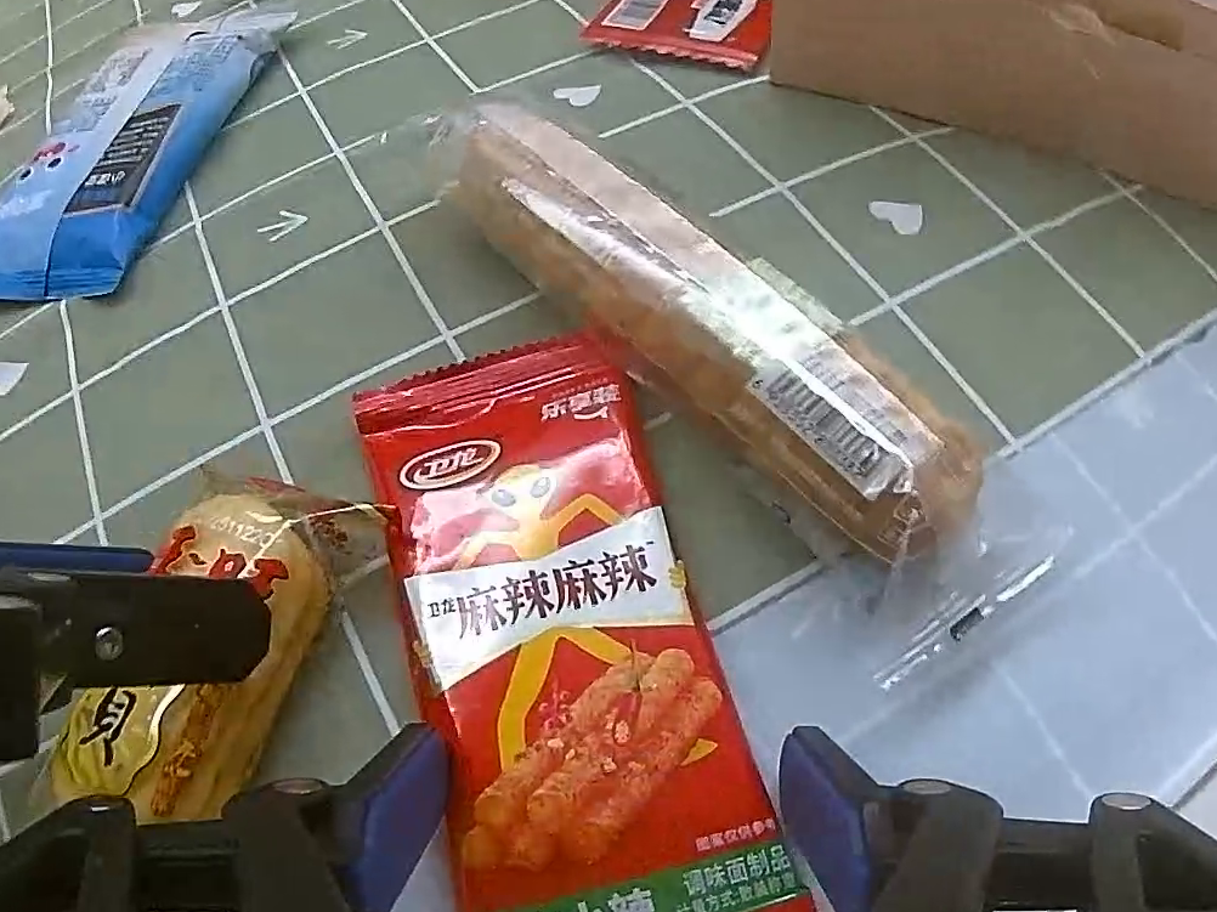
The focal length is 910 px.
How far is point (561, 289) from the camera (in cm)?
20.7
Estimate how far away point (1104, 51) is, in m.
0.202
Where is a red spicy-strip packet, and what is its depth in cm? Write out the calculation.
Position in the image: (584, 668)
Opposite edges: (425, 714), (707, 633)
Apparent size = √((707 − 425)² + (714 − 633)²) = 293 px
Physical size ≈ 5.6 cm
Depth = focal length × physical size ÷ apparent size = 910 × 5.6 ÷ 293 = 17.4 cm
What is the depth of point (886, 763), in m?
0.168
